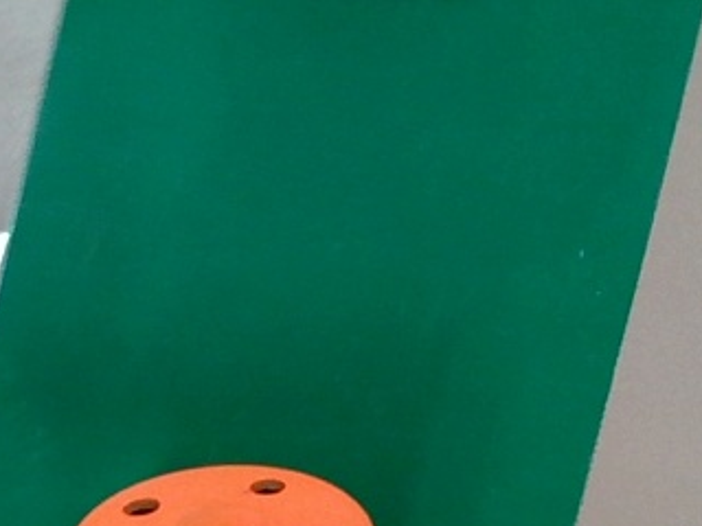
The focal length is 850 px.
### Checking: how far is pixel (284,134) from my camera right now? I need it in cm.
19.6 cm

### Which has the larger depth value, pixel (281,489) or pixel (154,318)?
Pixel (154,318)

### depth from camera for pixel (284,283)
I need it in cm.
19.5 cm

### what is distance between pixel (281,489) and pixel (284,134)
I need it in cm.
8.8 cm

### What's the distance from my viewpoint to pixel (301,268)? I need it in cm.
19.6 cm

